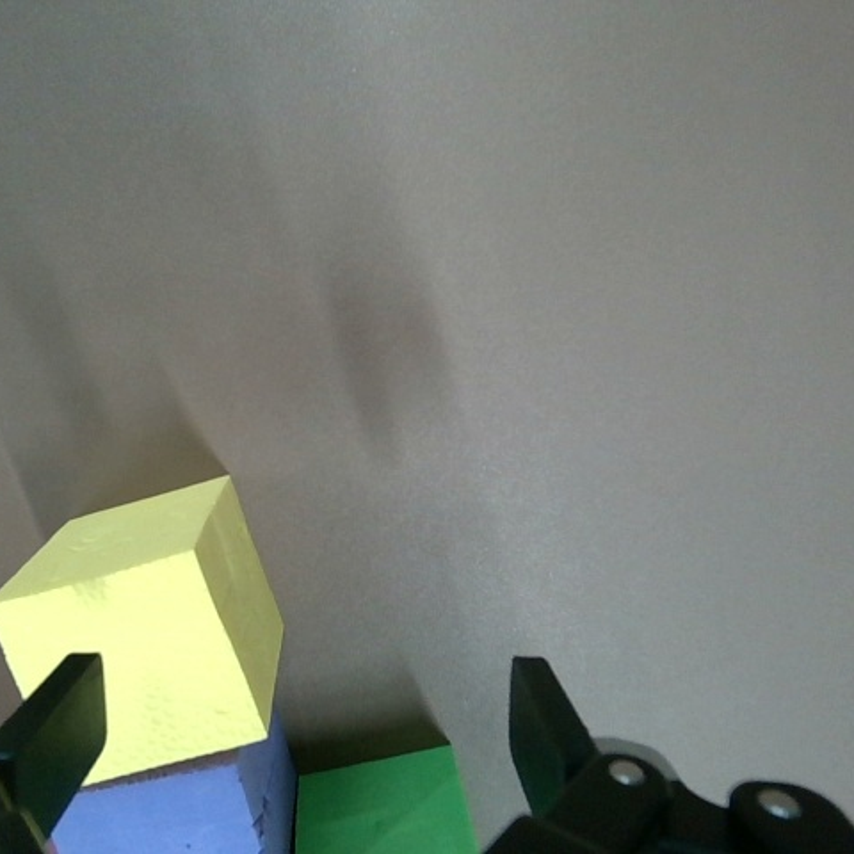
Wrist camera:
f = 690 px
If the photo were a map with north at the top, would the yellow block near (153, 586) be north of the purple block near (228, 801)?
yes
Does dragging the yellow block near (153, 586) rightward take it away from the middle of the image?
no
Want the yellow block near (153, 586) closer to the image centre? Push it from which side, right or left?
left
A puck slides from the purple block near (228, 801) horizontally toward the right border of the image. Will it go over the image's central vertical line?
yes
